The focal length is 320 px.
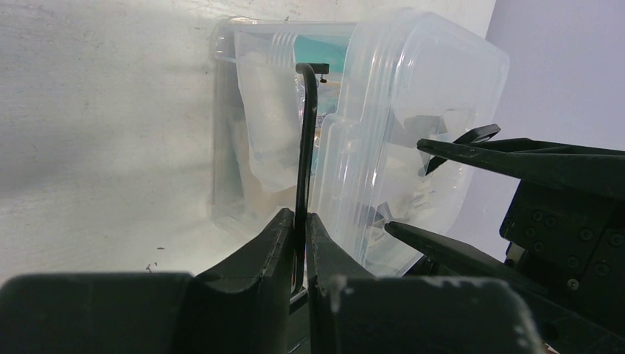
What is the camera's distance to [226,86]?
0.726ft

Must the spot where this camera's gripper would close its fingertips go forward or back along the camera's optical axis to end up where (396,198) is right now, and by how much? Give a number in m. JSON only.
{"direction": "forward", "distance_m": 0.034}

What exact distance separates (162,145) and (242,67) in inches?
2.81

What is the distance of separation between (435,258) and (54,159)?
0.197 m

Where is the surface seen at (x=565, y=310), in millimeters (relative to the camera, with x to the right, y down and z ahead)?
(109, 55, 135)

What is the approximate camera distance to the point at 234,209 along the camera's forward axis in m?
0.264

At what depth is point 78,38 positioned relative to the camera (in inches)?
5.90

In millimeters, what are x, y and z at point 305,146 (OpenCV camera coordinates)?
(-2, -14, 128)

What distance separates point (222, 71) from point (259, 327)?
0.190 m

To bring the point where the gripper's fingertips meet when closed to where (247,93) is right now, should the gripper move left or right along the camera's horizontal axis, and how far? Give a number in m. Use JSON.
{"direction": "left", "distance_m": 0.036}

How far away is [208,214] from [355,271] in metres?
0.188

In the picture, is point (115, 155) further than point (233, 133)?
No

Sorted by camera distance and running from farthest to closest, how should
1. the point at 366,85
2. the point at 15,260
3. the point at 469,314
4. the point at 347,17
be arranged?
the point at 347,17, the point at 15,260, the point at 366,85, the point at 469,314

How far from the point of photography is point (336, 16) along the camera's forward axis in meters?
0.290

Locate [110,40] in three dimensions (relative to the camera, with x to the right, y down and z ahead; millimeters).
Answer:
(-102, -72, 160)

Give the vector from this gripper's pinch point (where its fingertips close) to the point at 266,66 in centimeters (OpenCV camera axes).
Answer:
(-2.2, -8.8, 4.8)

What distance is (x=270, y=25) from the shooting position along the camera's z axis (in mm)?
189

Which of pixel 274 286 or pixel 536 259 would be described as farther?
pixel 536 259

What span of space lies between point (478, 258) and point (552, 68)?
716mm

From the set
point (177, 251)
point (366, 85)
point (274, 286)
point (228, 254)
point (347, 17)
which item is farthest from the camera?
point (347, 17)

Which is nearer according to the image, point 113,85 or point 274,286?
point 274,286

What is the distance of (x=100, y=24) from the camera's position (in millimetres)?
155

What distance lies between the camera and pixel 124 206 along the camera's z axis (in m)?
0.192

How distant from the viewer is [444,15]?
0.481 meters

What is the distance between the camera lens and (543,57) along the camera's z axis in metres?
0.668

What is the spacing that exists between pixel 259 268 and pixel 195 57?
0.541 ft

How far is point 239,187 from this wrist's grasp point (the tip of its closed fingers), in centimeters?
12.5
